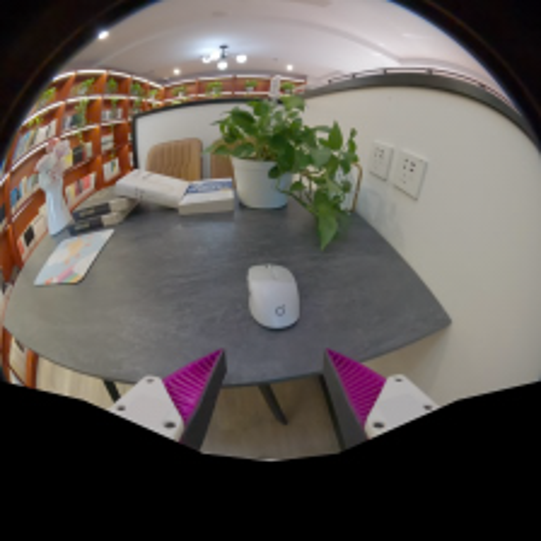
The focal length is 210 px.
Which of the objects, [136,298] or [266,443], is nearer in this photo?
[136,298]

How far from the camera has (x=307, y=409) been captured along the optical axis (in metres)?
0.812

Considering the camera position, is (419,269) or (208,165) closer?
(419,269)

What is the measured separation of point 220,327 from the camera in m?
0.247

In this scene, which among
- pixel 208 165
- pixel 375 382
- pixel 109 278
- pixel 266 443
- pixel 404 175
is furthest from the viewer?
pixel 208 165

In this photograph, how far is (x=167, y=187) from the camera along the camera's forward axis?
504 millimetres

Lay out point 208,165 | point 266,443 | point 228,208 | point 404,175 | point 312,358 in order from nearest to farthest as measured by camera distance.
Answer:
point 312,358 → point 404,175 → point 228,208 → point 266,443 → point 208,165

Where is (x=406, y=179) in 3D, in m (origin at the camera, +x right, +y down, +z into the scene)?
(0.285, -0.189, 0.345)

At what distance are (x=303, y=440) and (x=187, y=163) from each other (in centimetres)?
167.4

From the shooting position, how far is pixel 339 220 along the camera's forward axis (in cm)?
39.4

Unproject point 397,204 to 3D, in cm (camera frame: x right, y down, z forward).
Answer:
(28.4, -14.8, 39.8)

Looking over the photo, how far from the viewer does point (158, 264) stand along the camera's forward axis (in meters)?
0.331

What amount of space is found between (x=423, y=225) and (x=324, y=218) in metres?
0.206

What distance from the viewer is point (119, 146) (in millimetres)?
2079

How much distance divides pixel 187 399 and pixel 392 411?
3.82 inches

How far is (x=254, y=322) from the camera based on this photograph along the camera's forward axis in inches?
10.09

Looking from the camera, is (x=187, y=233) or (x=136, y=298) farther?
(x=187, y=233)

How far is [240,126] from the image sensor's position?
0.331 metres

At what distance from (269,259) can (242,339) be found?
6.31 inches

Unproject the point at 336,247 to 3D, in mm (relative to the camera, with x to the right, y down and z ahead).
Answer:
(130, -44, 403)

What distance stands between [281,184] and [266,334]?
0.369 m

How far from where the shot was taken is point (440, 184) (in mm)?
260

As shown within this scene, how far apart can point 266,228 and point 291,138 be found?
20.0 cm
